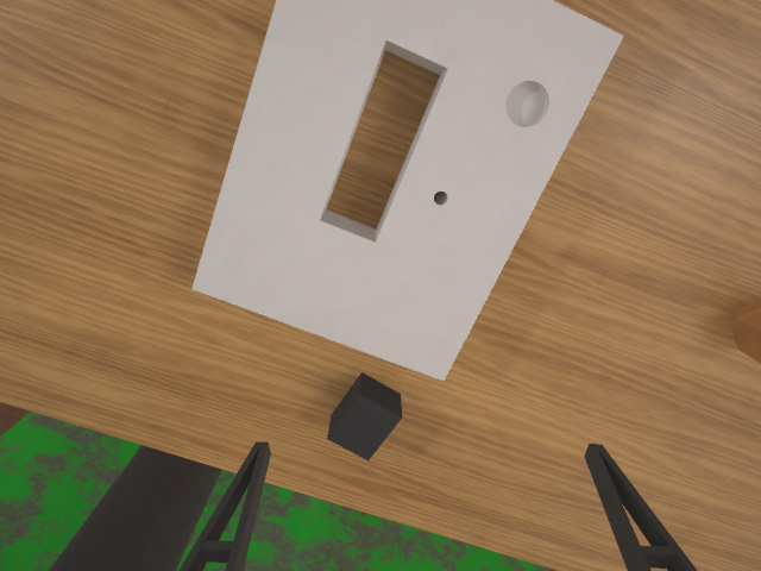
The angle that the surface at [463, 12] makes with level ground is 0°.
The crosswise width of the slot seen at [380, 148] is 0.028 m.
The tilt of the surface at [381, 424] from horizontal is 0°.
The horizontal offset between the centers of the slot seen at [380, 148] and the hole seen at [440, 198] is 0.035 m.
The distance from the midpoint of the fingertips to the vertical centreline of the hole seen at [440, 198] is 0.059 m.
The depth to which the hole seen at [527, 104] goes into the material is 0.006 m.
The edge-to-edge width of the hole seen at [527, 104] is 0.019 m.
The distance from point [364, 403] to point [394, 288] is 0.069 m.
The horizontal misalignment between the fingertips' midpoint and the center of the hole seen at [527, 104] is 0.109 m.
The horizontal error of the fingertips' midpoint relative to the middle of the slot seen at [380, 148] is 0.081 m.
